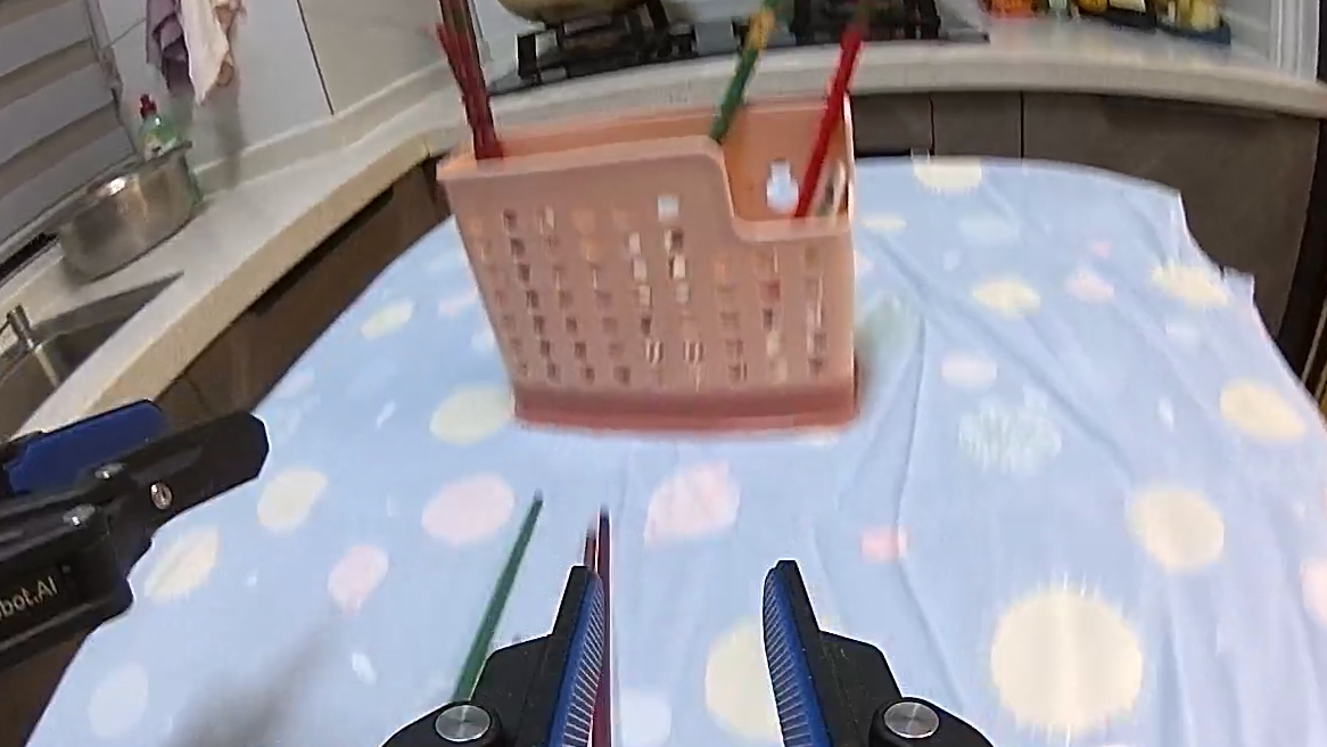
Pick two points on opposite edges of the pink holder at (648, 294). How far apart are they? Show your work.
Actual size ≈ 15.8 cm
Edges: (639, 113), (663, 431)
Size in the image = √((663 - 639)² + (431 - 113)²) = 319 px
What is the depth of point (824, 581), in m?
0.266
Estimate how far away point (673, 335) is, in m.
0.322
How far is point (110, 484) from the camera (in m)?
0.108
